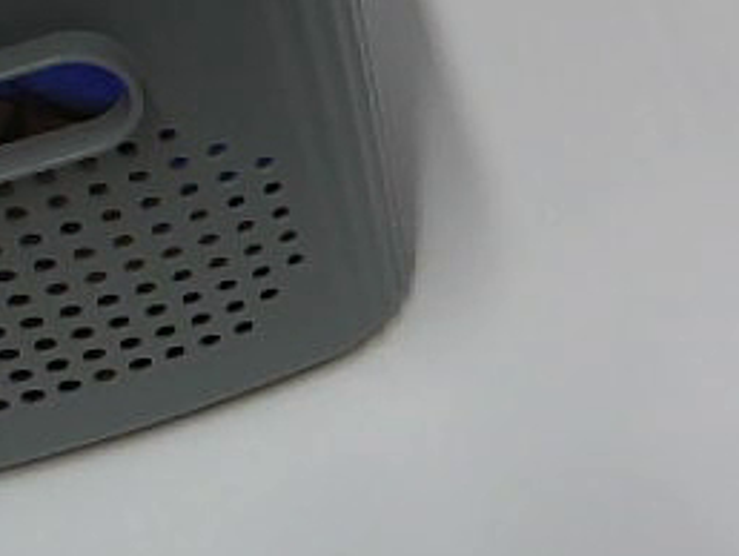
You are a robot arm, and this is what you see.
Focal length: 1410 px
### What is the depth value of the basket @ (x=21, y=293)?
~39.2 cm.

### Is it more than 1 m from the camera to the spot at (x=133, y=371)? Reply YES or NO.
NO.

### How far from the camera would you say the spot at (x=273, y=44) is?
~35.6 cm.

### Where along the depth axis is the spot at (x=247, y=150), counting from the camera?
~37.8 cm.

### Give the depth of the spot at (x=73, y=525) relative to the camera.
~44.0 cm.

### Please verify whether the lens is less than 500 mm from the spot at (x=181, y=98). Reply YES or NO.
YES.

